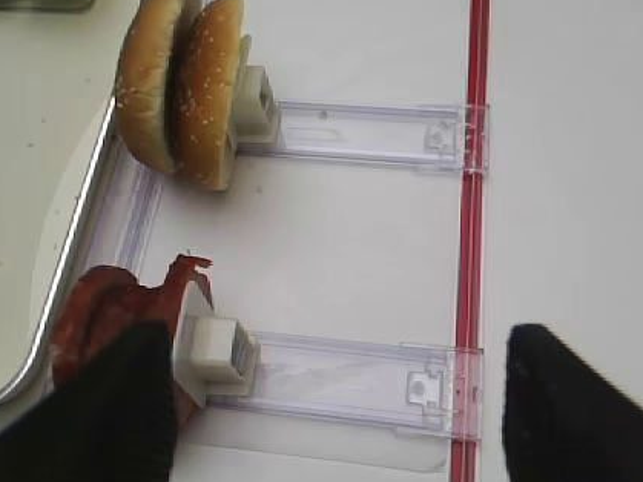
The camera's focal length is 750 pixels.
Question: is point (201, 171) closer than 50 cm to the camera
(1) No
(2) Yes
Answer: 2

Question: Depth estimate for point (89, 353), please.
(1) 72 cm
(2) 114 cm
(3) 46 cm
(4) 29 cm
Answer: 4

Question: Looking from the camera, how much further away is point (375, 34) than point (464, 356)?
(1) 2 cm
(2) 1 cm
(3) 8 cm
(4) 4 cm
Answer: 3

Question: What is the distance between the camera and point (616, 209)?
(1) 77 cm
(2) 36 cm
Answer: 2

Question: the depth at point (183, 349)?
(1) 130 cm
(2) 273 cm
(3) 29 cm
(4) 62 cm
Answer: 3

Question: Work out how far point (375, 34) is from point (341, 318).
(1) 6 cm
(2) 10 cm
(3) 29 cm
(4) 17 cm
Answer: 4

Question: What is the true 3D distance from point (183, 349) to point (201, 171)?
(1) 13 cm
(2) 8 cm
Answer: 2

